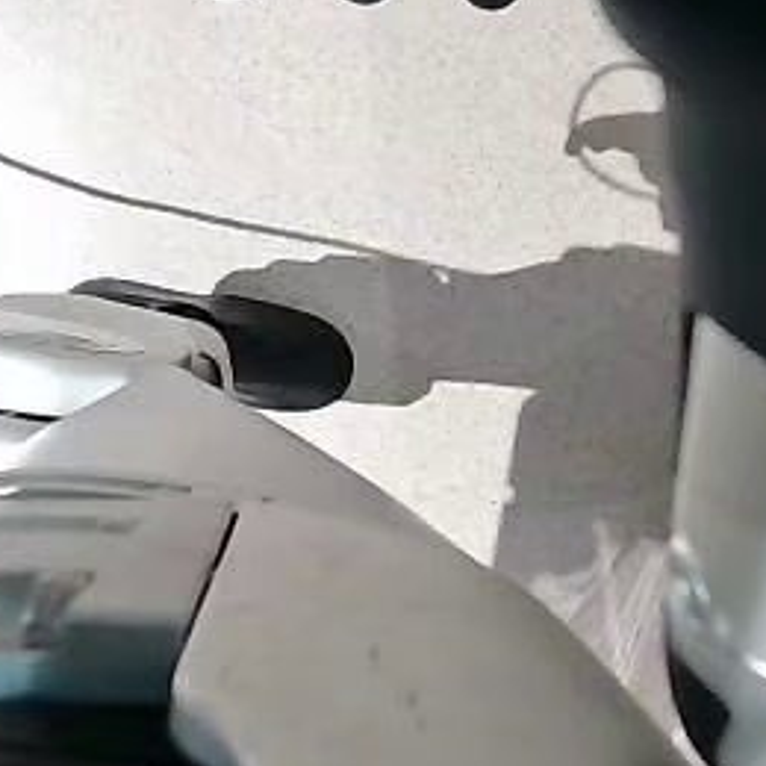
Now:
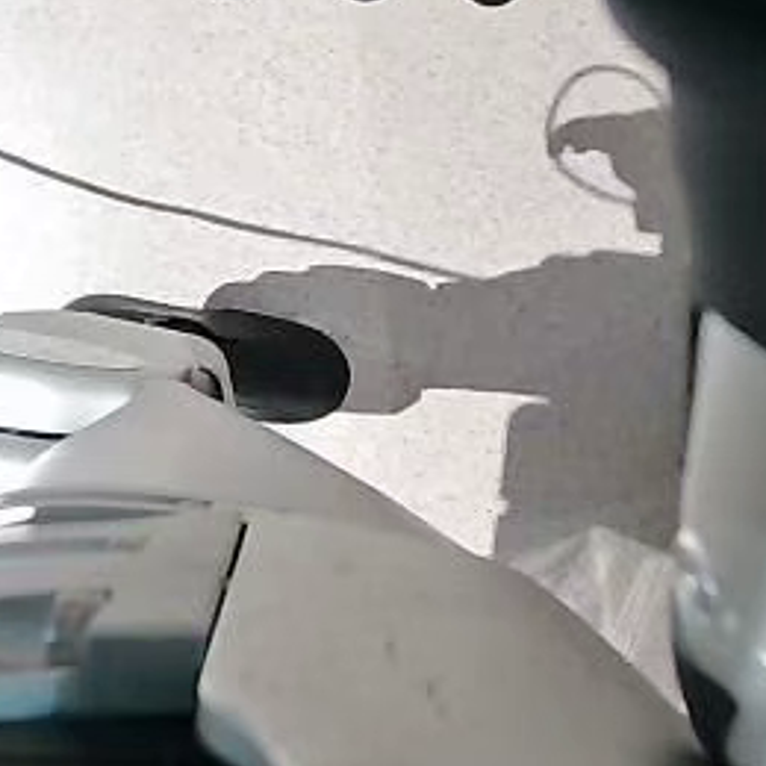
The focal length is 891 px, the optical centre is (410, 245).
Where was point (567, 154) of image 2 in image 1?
[586, 151]
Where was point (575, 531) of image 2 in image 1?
[580, 524]
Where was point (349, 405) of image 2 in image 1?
[351, 394]
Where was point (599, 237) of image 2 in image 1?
[609, 230]
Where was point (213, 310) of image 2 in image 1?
[217, 296]
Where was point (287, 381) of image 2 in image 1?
[288, 369]
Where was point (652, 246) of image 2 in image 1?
[666, 241]
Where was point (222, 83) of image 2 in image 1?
[229, 70]
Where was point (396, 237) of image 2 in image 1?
[401, 226]
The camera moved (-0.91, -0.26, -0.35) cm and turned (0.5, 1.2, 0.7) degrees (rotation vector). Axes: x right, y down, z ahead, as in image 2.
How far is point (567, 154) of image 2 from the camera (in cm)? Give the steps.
Same point in image 1: (586, 151)
Lens distortion: small
Without the rotation = (586, 151) rotated by (-0.5, -1.2, -0.7) degrees = (565, 157)
Parallax in y = 157 - 154 = 3 px, too small to triangulate
Estimated depth ≈ 71.8 cm
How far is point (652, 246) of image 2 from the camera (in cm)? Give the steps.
Same point in image 1: (666, 241)
Lens distortion: small
Without the rotation = (666, 241) rotated by (-0.5, -1.2, -0.7) degrees = (646, 246)
Parallax in x = 646 - 652 = -6 px, too small to triangulate
Estimated depth ≈ 72.5 cm
